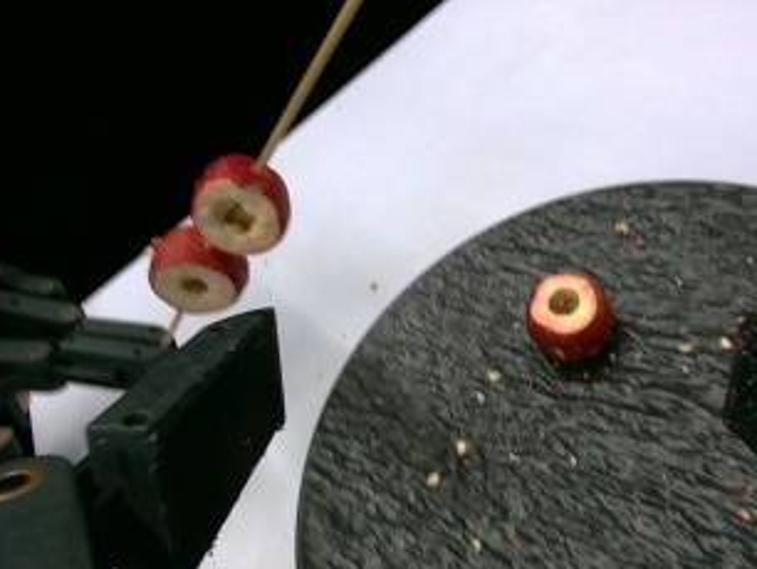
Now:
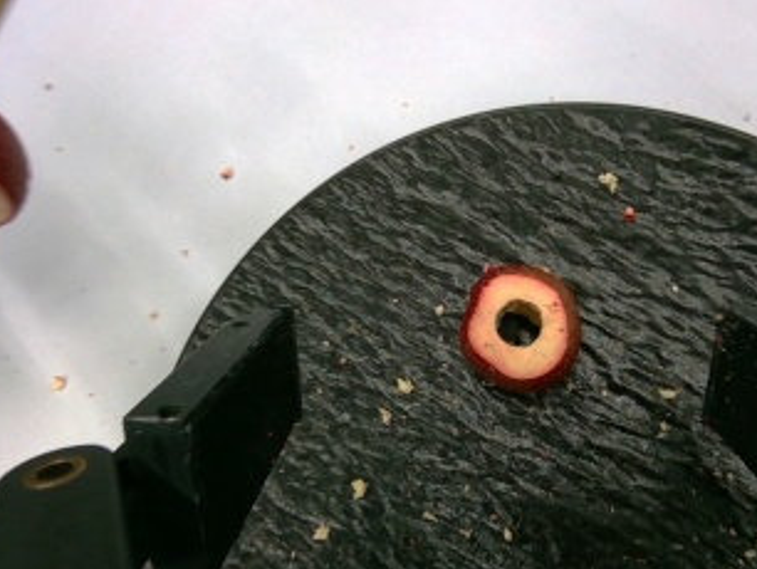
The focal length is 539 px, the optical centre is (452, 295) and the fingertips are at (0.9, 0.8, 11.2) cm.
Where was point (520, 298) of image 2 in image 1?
[564, 286]
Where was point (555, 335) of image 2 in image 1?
[588, 303]
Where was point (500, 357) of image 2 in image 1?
[551, 322]
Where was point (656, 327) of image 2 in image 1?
[674, 325]
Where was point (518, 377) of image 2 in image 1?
[563, 333]
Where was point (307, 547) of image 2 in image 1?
[424, 486]
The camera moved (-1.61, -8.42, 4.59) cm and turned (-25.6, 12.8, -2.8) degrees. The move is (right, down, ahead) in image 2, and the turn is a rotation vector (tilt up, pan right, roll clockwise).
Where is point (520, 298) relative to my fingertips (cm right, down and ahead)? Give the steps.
In image 1: (564, 286)
Lens distortion: small
With the camera's turn undone = (564, 286) rotated by (25.6, -12.8, 2.8) degrees = (452, 31)
Disparity in y = 31 − 298 = -267 px
Pixels from centre = 31 − 295 = -264 px
Depth = (focal length × move down − pixels from centre × move ahead) ÷ disparity = (539 × (-8.42) − (-264) × 4.59) ÷ (-267) = (-4538.38 − (-1211.76)) ÷ (-267) = -3326.62 ÷ (-267) = 12.5 cm
Right of the camera = (x − centre x) × depth ÷ focal length = (520 − 452) × 12.5 ÷ 539 = 1.6 cm
Down from the camera = (y − centre y) × depth ÷ focal length = (298 − 295) × 12.5 ÷ 539 = 0.1 cm
From the fingertips = (right, down, depth) − fingertips = (1.6, 0.1, 12.5) − (0.9, 0.8, 11.2) = (0.7, -0.7, 1.3) cm
Would closing now pinch that exact spot? maybe
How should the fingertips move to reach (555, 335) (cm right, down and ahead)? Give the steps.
In image 1: (588, 303)
Lens distortion: small
With the camera's turn undone = (588, 303) rotated by (25.6, -12.8, 2.8) degrees = (475, 54)
Disparity in y = 54 − 335 = -281 px
Pixels from centre = 54 − 295 = -241 px
Depth = (focal length × move down − pixels from centre × move ahead) ÷ disparity = (539 × (-8.42) − (-241) × 4.59) ÷ (-281) = (-4538.38 − (-1106.19)) ÷ (-281) = -3432.19 ÷ (-281) = 12.2 cm
Right of the camera = (x − centre x) × depth ÷ focal length = (555 − 452) × 12.2 ÷ 539 = 2.3 cm
Down from the camera = (y − centre y) × depth ÷ focal length = (335 − 295) × 12.2 ÷ 539 = 0.9 cm
From the fingertips = (right, down, depth) − fingertips = (2.3, 0.9, 12.2) − (0.9, 0.8, 11.2) = (1.4, 0.1, 1.0) cm
Would closing now pinch that exact spot? maybe
